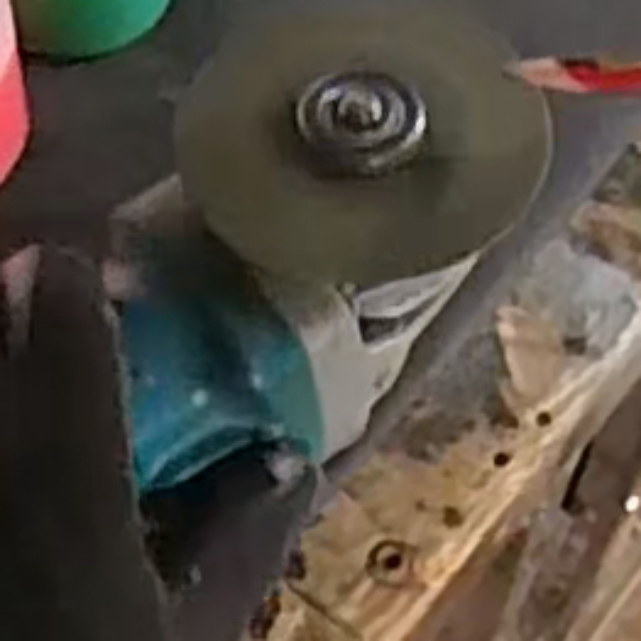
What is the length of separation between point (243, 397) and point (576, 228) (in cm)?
15.6

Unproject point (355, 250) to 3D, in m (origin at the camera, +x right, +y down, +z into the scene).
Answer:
(0.008, -0.016, 0.357)

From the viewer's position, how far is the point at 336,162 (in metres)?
0.367

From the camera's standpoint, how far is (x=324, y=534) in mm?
419

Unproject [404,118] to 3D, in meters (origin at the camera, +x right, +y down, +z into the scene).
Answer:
(0.020, -0.048, 0.366)

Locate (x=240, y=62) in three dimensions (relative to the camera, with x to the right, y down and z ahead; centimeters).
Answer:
(-2.0, -6.5, 38.7)

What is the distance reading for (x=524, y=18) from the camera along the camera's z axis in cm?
51.2

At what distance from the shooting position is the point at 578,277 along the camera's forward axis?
1.531 ft

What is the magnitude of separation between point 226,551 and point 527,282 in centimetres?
14.9

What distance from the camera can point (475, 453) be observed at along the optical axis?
431 mm

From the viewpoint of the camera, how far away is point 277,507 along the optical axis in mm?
363

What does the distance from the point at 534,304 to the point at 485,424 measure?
0.045 metres

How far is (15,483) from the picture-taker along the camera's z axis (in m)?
0.320

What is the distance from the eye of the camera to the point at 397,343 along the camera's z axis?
1.278 feet

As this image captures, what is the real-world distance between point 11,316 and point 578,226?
0.662ft

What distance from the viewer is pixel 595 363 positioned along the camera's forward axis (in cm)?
45.1
